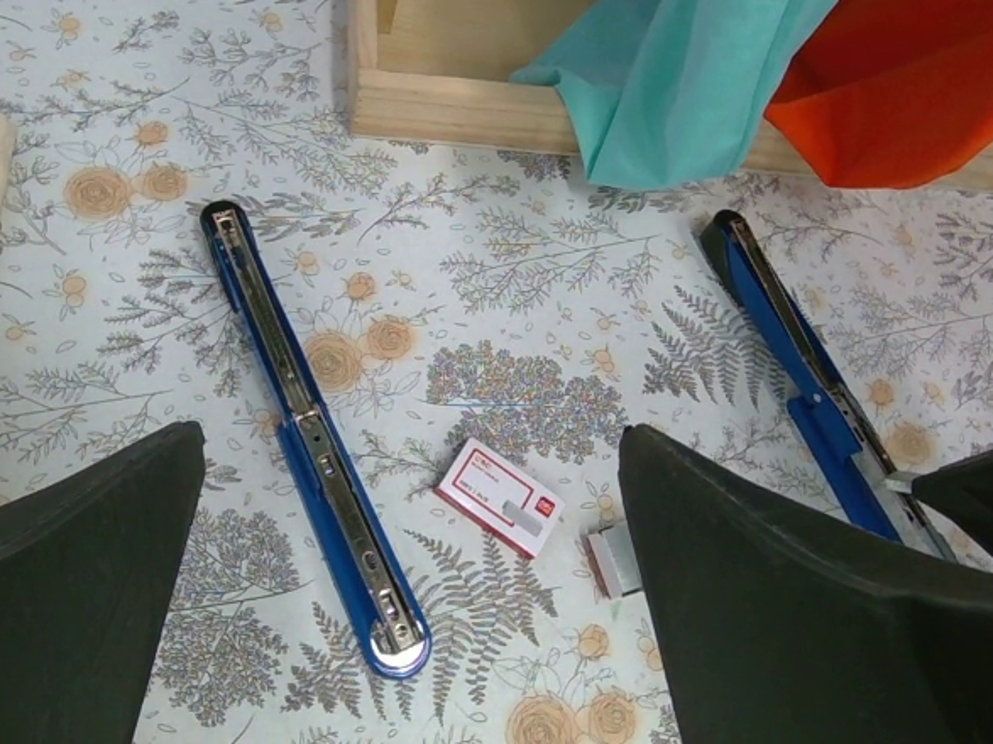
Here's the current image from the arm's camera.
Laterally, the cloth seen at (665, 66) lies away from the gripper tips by 5.9 inches right.
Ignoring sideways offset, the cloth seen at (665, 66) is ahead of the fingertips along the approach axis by 13.2 inches.
